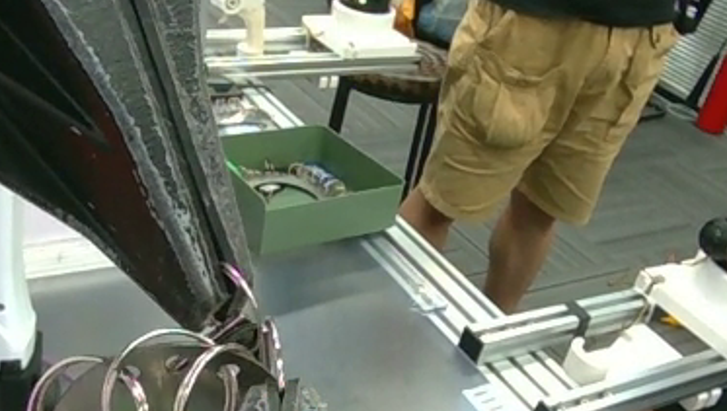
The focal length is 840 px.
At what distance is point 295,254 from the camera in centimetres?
94.6

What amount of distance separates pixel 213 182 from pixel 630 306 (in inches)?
34.70

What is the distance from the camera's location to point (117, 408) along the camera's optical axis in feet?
0.49

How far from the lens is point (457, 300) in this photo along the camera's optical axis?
925mm

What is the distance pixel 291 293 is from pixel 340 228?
119mm

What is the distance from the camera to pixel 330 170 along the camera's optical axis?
1085mm

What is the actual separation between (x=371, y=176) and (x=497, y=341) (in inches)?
11.04

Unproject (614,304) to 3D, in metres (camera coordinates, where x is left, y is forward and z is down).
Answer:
(-0.274, 0.944, 0.111)

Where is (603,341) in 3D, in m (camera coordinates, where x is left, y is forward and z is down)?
(-0.257, 0.922, 0.149)

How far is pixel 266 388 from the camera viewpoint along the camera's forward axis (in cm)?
13.6

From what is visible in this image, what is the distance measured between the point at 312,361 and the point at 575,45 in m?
0.76

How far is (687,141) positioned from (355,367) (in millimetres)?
3454

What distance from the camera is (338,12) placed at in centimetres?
150.6

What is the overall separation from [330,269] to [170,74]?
0.80 m

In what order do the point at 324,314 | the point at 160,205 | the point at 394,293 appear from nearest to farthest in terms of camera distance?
the point at 160,205
the point at 324,314
the point at 394,293

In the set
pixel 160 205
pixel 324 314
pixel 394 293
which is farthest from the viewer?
pixel 394 293

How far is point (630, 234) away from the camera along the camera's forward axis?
2980mm

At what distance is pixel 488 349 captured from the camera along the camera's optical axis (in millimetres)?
836

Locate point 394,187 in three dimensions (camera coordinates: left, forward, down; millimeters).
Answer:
(-34, 981, -18)

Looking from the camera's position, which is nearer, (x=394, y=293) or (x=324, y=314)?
(x=324, y=314)

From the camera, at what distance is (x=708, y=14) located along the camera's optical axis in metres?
4.19
